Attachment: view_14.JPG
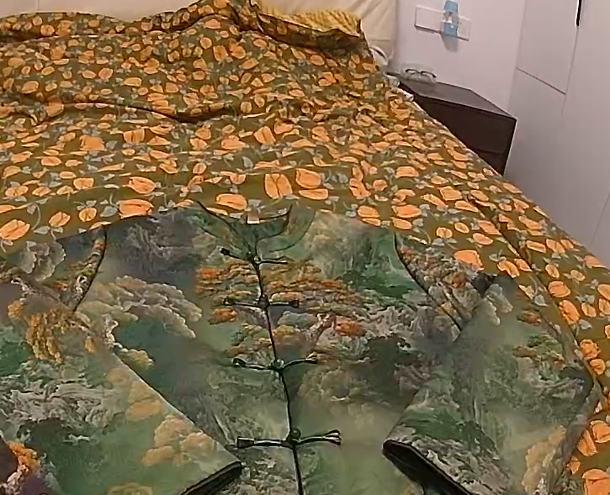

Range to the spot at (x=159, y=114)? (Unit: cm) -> 116.8 centimetres
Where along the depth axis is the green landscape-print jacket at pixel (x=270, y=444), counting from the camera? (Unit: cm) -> 38.2 centimetres
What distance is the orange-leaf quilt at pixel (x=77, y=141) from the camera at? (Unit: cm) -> 96.5 centimetres
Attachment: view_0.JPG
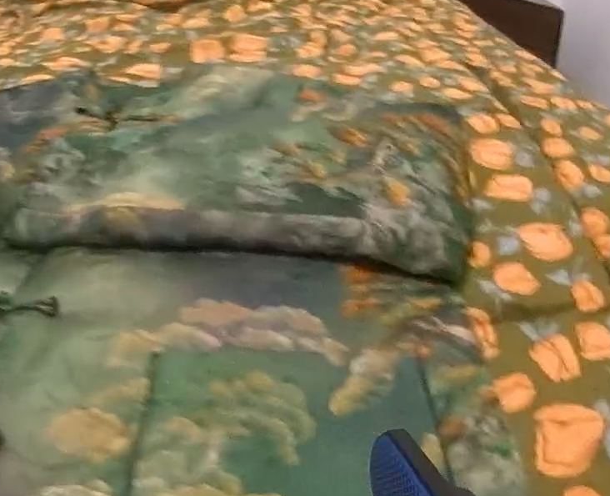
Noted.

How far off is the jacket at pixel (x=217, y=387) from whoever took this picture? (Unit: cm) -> 22.7 centimetres
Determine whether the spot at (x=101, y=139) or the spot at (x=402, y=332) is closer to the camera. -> The spot at (x=402, y=332)
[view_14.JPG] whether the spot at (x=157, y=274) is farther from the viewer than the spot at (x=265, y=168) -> No
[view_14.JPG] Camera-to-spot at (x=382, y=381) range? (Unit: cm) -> 46.6 centimetres
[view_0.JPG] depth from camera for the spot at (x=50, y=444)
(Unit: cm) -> 19.1 centimetres
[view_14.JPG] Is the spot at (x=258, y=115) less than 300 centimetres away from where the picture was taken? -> Yes
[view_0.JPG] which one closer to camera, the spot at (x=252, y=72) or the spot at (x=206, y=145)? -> The spot at (x=206, y=145)
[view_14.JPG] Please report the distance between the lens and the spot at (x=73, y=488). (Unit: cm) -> 28.3 centimetres
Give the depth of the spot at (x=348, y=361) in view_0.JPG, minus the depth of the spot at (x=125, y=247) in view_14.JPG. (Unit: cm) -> -32.2 centimetres
